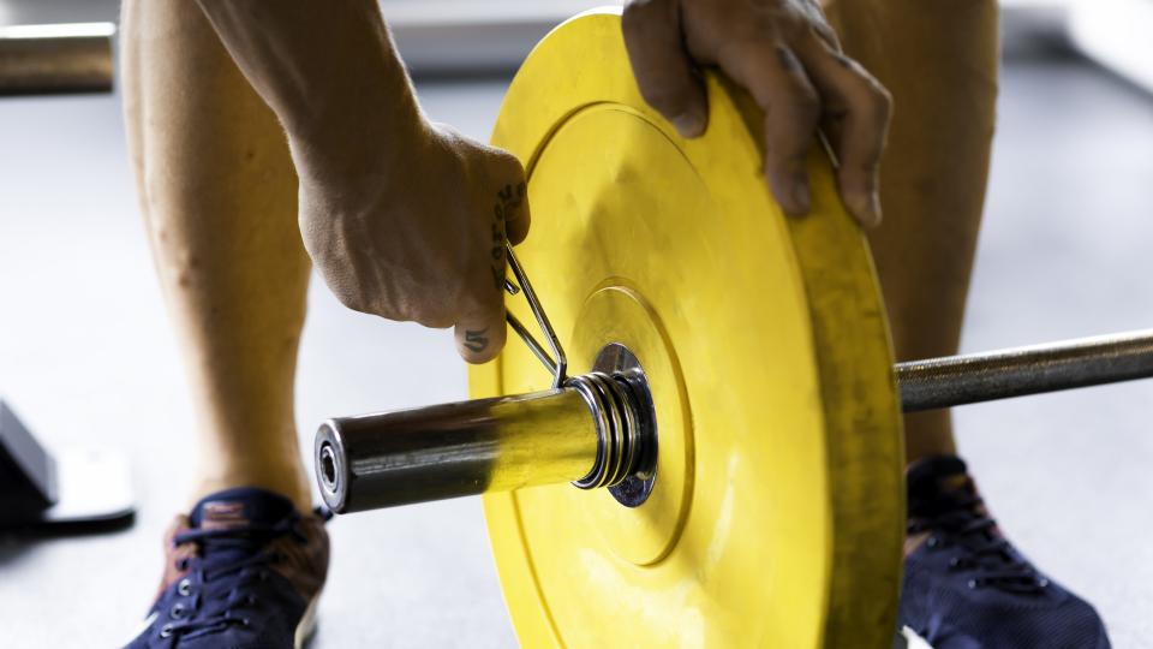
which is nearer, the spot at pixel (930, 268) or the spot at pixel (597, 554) spot at pixel (597, 554)
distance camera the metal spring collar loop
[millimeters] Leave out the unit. 1142
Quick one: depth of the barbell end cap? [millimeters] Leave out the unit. 1092
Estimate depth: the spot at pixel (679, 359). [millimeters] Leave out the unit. 1105
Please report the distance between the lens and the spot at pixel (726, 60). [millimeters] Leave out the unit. 1014
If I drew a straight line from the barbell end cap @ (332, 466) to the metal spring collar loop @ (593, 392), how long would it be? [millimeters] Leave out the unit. 153
